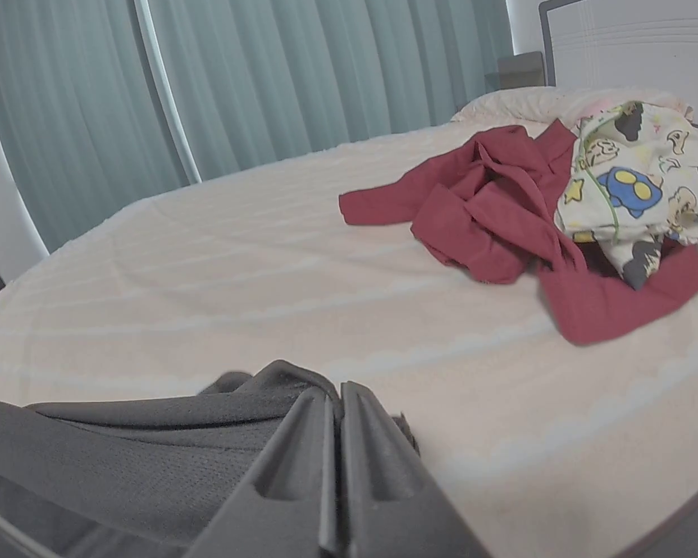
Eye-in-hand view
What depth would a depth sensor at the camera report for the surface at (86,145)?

1212 mm

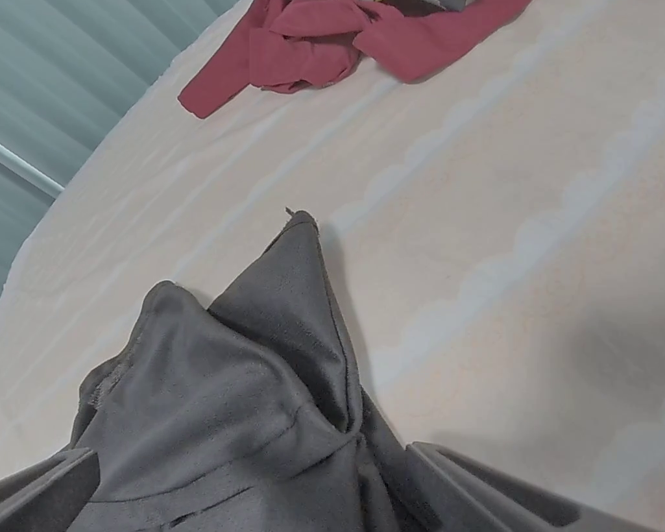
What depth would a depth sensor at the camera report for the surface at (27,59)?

853 mm

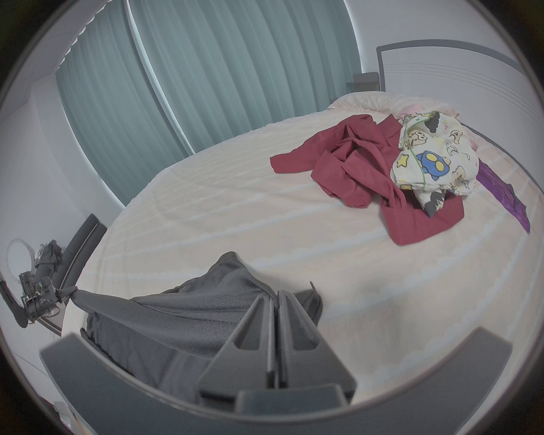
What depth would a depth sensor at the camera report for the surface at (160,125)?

1074 mm

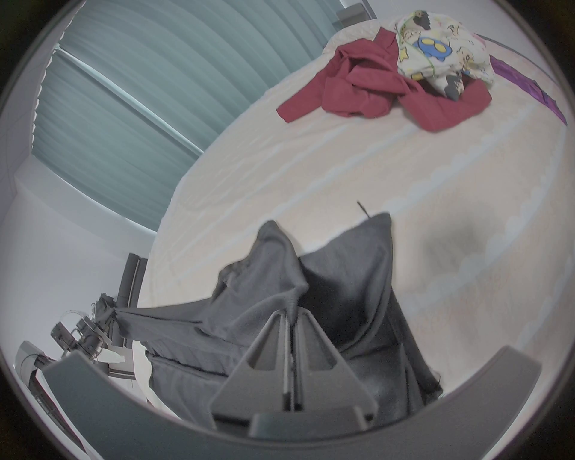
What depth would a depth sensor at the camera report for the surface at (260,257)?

172 mm

